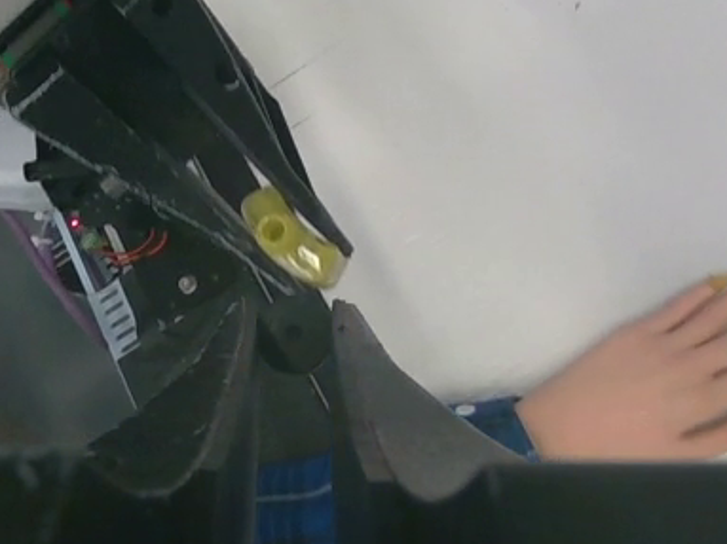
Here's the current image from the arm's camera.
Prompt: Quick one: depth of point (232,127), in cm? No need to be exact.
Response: 25

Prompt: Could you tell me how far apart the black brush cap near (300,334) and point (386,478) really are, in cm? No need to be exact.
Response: 7

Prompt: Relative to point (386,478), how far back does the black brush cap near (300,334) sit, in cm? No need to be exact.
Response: 7

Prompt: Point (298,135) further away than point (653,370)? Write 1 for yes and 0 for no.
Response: 1

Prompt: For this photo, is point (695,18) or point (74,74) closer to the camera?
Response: point (74,74)

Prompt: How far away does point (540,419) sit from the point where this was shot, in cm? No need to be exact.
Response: 46

